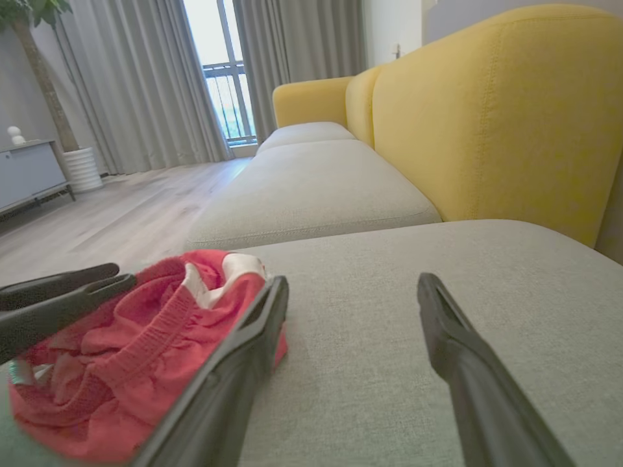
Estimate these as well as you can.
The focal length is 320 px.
- depth to the spot at pixel (339, 403): 208 mm
- depth to the spot at pixel (577, 139): 521 mm
- depth to the spot at pixel (443, 119): 668 mm
- depth to the spot at pixel (307, 195): 737 mm
- depth to the spot at pixel (268, 359): 85 mm
- depth to the spot at pixel (274, 83): 3525 mm
- est. distance the spot at pixel (443, 119) to the spot at pixel (389, 266): 458 mm
